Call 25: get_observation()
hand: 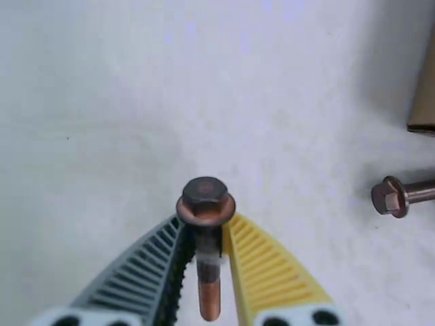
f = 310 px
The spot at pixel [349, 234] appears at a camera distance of 17 centimeters.
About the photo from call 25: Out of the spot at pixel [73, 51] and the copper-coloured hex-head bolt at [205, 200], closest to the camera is the copper-coloured hex-head bolt at [205, 200].
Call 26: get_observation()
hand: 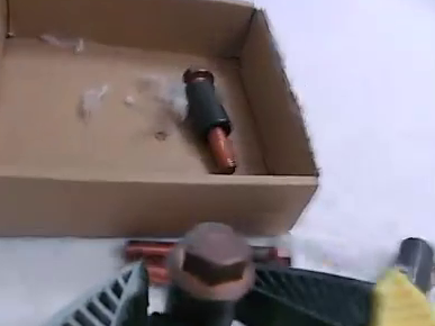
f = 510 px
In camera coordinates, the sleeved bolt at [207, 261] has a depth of 11 centimeters.
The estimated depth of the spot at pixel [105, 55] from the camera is 30 centimeters.
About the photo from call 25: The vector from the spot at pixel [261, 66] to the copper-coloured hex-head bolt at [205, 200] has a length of 9 centimeters.
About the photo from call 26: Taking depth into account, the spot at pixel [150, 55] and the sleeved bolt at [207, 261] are 22 centimeters apart.
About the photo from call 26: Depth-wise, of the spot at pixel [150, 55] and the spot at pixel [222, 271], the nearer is the spot at pixel [222, 271].
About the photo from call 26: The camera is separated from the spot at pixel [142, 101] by 28 centimeters.
